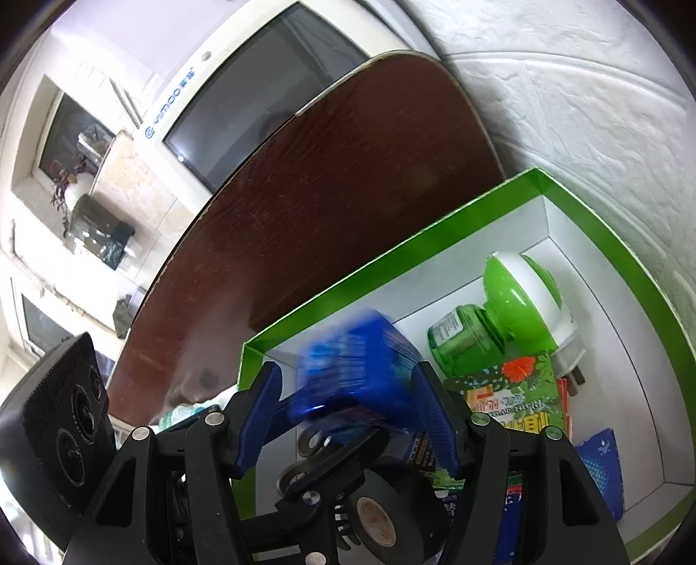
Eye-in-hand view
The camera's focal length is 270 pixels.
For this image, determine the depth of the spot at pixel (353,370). 0.107 m
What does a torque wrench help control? How tightly a bolt is turned
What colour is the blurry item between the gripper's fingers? The blurry item between the fingers is blue.
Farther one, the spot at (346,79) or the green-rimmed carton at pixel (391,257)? the green-rimmed carton at pixel (391,257)
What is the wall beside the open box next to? The wall is next to the open box and the dark brown board.
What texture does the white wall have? The white wall has a raised, brick-like texture.
